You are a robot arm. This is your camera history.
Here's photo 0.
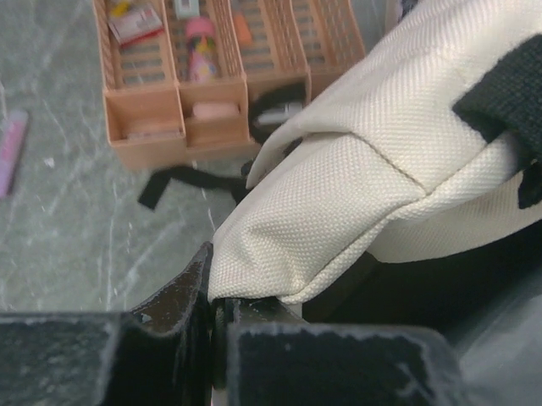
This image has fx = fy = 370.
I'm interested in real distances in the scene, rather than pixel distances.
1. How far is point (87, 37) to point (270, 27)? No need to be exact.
about 27 centimeters
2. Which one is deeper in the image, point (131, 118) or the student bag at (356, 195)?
point (131, 118)
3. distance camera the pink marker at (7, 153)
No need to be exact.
about 43 centimeters
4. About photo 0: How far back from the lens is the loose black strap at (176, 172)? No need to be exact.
about 48 centimeters
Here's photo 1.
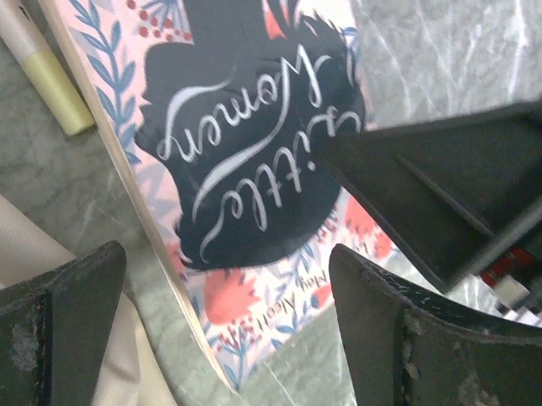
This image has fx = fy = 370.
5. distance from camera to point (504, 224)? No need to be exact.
about 12 centimeters
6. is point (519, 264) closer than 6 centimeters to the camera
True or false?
false
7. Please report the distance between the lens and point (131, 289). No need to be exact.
about 16 centimeters
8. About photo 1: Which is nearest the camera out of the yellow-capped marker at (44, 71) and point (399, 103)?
the yellow-capped marker at (44, 71)
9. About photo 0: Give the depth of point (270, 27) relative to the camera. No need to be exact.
about 56 centimeters
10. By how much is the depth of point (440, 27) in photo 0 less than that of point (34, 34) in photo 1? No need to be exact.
3 centimeters
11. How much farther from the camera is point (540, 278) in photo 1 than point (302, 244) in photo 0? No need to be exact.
3 centimeters
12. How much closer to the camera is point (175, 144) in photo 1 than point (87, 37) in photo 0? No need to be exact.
38 centimeters
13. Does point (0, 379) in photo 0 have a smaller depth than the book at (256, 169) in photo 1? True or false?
true
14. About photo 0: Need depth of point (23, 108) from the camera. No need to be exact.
about 46 centimeters
